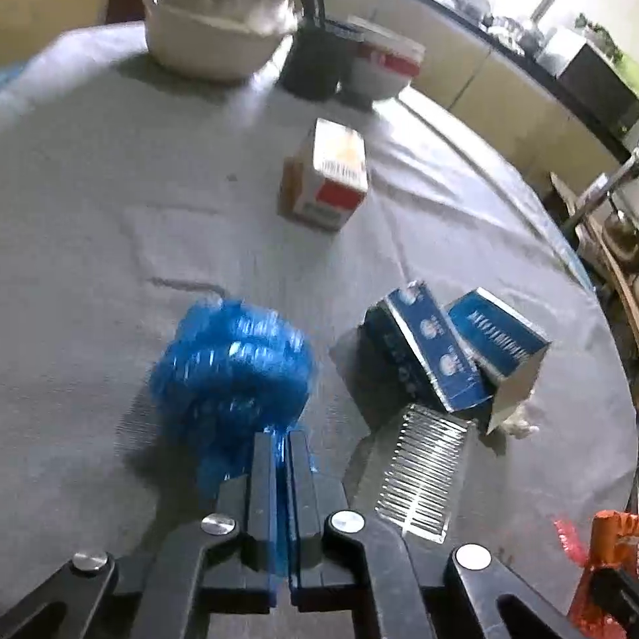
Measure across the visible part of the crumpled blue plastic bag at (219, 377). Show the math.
Physical size ≈ 5.5 cm
Edges: (176, 330), (269, 430)
Size in the image = sqrt((269 - 176)^2 + (430 - 330)^2) = 137 px
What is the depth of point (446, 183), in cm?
44.9
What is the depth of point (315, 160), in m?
0.28
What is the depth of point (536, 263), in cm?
44.8
